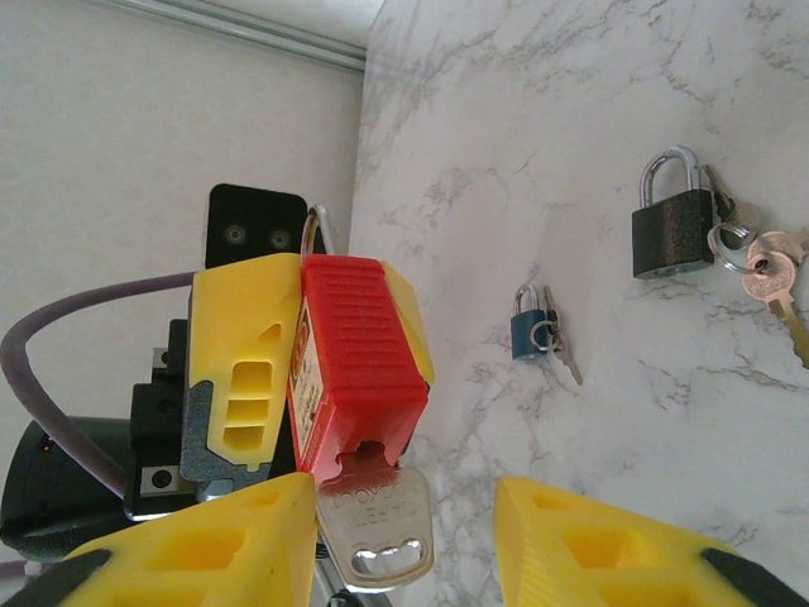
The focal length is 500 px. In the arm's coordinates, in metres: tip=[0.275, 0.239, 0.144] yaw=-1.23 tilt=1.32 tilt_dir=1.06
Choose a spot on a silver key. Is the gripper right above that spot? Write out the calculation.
Silver key: pixel (377, 531)
Going straight down, the gripper lands: right of the image
Offset right in the image ~ -0.005 m
Offset up in the image ~ -0.006 m
Image right, in the arm's axes = (cos(yaw), sin(yaw)) = (cos(-1.23), sin(-1.23)) = (0.334, -0.942)
Image up, in the arm's axes = (-sin(yaw), cos(yaw)) = (0.942, 0.334)
Move = offset right * image right + offset up * image up = -0.005 * (0.334, -0.942) + (-0.006) * (0.942, 0.334) = (-0.007, 0.003) m
New position = tip + move = (0.275, 0.239) + (-0.007, 0.003) = (0.268, 0.242) m
Length of the move = sqrt((-0.007)**2 + 0.003**2) = 0.008 m
Lined up (within 0.02 m)? 0.008 < 0.02, so yes
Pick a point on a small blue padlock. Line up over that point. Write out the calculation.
Small blue padlock: pixel (531, 331)
Going straight down, the gripper lands: right of the image
Offset right in the image ~ -0.119 m
Offset up in the image ~ 0.087 m
Image right, in the arm's axes = (cos(yaw), sin(yaw)) = (cos(-1.23), sin(-1.23)) = (0.334, -0.942)
Image up, in the arm's axes = (-sin(yaw), cos(yaw)) = (0.942, 0.334)
Move = offset right * image right + offset up * image up = -0.119 * (0.334, -0.942) + 0.087 * (0.942, 0.334) = (0.042, 0.141) m
New position = tip + move = (0.275, 0.239) + (0.042, 0.141) = (0.317, 0.380) m
Length of the move = sqrt(0.042**2 + 0.141**2) = 0.147 m
Already lined up (within 0.02 m)? 0.147 >= 0.02, so no
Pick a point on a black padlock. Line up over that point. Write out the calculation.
Black padlock: pixel (673, 221)
Going straight down, the gripper lands: right of the image
Offset right in the image ~ -0.022 m
Offset up in the image ~ 0.099 m
Image right, in the arm's axes = (cos(yaw), sin(yaw)) = (cos(-1.23), sin(-1.23)) = (0.334, -0.942)
Image up, in the arm's axes = (-sin(yaw), cos(yaw)) = (0.942, 0.334)
Move = offset right * image right + offset up * image up = -0.022 * (0.334, -0.942) + 0.099 * (0.942, 0.334) = (0.086, 0.054) m
New position = tip + move = (0.275, 0.239) + (0.086, 0.054) = (0.361, 0.293) m
Length of the move = sqrt(0.086**2 + 0.054**2) = 0.102 m
Already lined up (within 0.02 m)? 0.102 >= 0.02, so no
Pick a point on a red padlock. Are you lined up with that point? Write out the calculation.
Red padlock: pixel (354, 348)
Going straight down, the gripper lands: right of the image
Offset right in the image ~ -0.002 m
Offset up in the image ~ 0.029 m
Image right, in the arm's axes = (cos(yaw), sin(yaw)) = (cos(-1.23), sin(-1.23)) = (0.334, -0.942)
Image up, in the arm's axes = (-sin(yaw), cos(yaw)) = (0.942, 0.334)
Move = offset right * image right + offset up * image up = -0.002 * (0.334, -0.942) + 0.029 * (0.942, 0.334) = (0.027, 0.012) m
New position = tip + move = (0.275, 0.239) + (0.027, 0.012) = (0.302, 0.251) m
Length of the move = sqrt(0.027**2 + 0.012**2) = 0.030 m
Lined up (within 0.02 m)? 0.030 >= 0.02, so no
